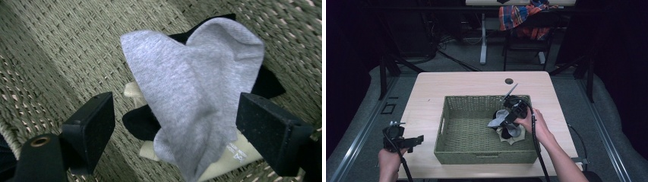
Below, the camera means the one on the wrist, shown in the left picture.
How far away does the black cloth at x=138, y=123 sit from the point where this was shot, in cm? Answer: That's 14.6 centimetres.
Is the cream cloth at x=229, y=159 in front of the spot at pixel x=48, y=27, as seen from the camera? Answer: yes
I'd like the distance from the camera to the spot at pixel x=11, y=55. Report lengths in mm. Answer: Its depth is about 222 millimetres.
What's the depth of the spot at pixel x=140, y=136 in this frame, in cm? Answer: About 15.1 centimetres.
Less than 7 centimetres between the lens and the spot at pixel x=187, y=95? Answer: no
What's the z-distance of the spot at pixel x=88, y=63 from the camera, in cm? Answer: That's 21.0 centimetres.
